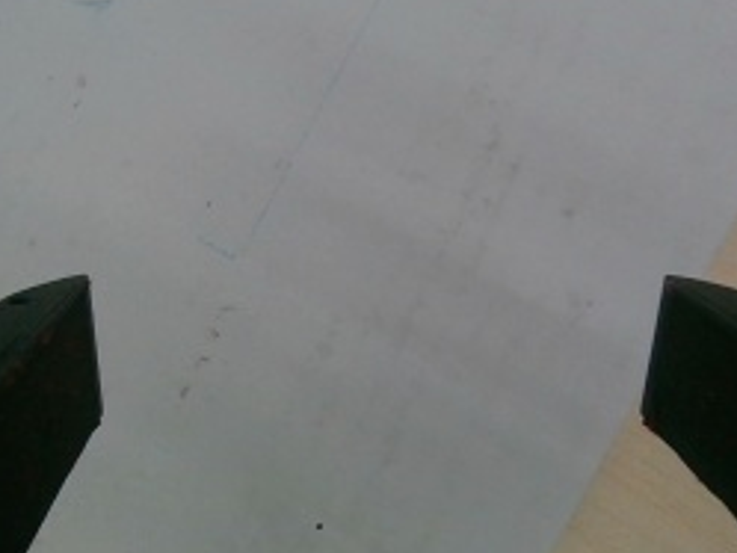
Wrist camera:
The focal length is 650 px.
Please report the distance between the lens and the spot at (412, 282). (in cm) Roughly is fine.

20 centimetres

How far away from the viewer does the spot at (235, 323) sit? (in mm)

204 millimetres

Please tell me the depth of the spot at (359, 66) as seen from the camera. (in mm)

207 millimetres

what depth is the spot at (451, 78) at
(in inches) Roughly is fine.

8 inches

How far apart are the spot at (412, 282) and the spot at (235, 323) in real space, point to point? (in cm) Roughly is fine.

6 centimetres

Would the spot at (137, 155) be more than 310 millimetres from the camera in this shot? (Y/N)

N

